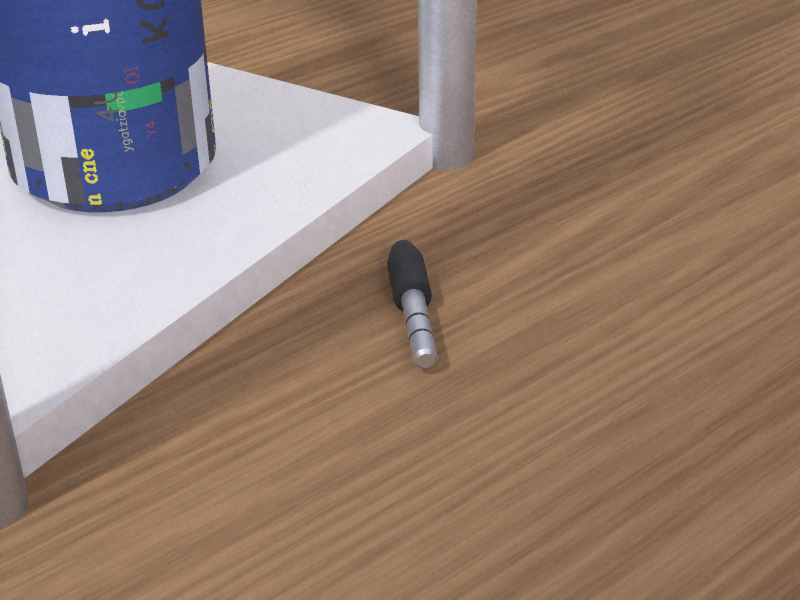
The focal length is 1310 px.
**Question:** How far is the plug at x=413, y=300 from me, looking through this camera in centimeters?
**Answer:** 34.9

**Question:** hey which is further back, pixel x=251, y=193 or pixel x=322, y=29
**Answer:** pixel x=322, y=29

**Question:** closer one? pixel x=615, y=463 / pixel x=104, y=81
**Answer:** pixel x=615, y=463

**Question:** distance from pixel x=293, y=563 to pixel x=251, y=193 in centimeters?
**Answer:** 14.5

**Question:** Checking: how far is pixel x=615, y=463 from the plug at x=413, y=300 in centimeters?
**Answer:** 7.5

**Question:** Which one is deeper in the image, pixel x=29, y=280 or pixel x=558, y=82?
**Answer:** pixel x=558, y=82

